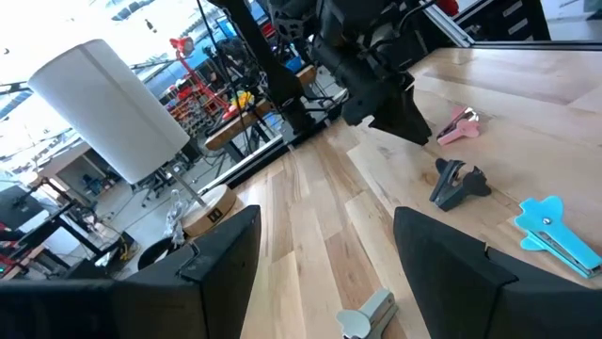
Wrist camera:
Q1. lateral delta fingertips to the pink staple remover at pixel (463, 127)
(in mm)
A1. Maybe 189 mm right.

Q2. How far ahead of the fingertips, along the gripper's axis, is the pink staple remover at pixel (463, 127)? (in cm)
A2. Estimated 28.0 cm.

